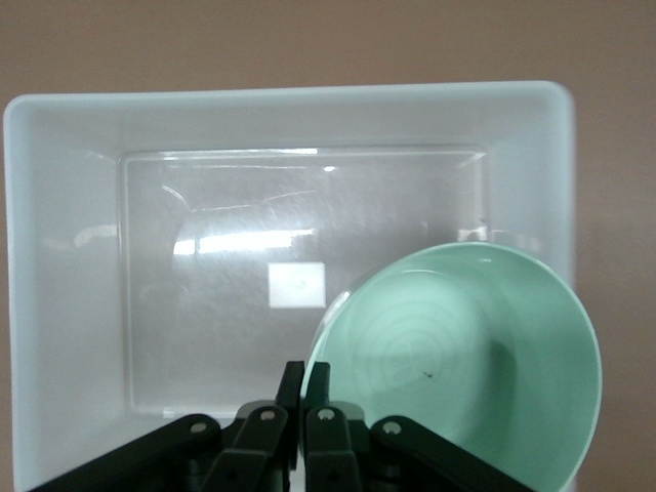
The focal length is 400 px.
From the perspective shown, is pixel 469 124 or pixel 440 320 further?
pixel 469 124

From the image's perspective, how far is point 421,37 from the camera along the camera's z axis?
0.314m

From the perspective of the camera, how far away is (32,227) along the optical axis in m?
0.235

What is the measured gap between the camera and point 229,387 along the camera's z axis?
1.060ft

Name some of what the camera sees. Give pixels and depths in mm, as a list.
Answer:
- bowl (470, 359): 197 mm

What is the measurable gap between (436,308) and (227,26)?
27.7 cm

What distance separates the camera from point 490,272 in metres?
0.172

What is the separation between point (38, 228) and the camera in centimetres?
23.9

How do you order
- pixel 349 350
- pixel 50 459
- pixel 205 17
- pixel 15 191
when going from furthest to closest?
pixel 205 17 → pixel 50 459 → pixel 15 191 → pixel 349 350

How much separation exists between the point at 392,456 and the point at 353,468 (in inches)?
0.80

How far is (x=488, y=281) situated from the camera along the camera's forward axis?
178 millimetres

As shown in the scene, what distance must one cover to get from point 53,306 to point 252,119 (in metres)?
0.175

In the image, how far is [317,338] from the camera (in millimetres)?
155

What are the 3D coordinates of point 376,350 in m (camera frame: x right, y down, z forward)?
(0.023, 0.050, 0.199)

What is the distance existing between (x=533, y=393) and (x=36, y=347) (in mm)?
275

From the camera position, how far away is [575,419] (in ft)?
0.499

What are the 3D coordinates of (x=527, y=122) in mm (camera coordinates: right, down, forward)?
(123, -80, 248)
